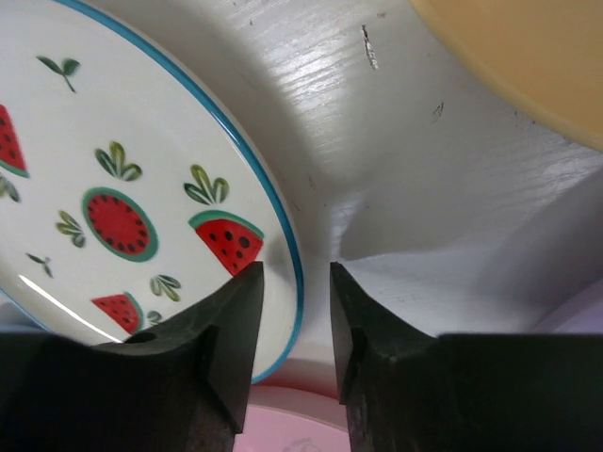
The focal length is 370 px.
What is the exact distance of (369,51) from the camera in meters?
0.108

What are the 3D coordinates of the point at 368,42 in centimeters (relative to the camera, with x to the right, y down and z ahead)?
(1.7, -5.3, 10.7)

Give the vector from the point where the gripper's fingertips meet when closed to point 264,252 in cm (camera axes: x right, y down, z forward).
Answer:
(-1.3, -0.7, 0.6)

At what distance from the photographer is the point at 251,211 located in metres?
0.145

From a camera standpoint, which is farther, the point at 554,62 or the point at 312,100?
the point at 312,100

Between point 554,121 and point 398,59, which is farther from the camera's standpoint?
point 398,59

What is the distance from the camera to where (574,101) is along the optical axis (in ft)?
0.269

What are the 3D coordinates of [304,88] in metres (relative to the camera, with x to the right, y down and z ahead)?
(-0.002, -0.044, 0.120)

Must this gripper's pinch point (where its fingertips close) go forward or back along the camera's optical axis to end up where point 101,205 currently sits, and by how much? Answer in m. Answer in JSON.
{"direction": "forward", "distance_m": 0.023}

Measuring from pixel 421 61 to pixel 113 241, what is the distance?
0.162 metres

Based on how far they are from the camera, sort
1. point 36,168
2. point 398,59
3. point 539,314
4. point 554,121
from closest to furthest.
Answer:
point 554,121
point 398,59
point 539,314
point 36,168

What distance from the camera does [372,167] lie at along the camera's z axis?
127 millimetres

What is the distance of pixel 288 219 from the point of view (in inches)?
5.36

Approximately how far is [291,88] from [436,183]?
0.057 m

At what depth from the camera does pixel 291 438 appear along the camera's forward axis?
0.249m

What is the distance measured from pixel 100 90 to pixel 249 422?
22.2cm

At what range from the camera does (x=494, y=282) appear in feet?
0.449

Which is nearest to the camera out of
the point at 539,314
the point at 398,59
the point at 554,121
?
the point at 554,121

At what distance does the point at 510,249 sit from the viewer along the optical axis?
0.128 m

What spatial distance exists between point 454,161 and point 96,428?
0.112 metres

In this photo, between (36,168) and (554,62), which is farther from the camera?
(36,168)

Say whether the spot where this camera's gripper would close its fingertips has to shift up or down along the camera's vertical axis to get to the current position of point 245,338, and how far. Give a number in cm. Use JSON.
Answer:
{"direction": "down", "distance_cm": 1.8}

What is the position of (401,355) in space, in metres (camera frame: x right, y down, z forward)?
(0.011, 0.015, 0.043)

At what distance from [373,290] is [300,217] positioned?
4.5cm

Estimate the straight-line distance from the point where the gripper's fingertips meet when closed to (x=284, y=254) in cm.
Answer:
0.8

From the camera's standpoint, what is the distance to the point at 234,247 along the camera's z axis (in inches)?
6.28

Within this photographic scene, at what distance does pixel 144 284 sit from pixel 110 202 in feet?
0.167
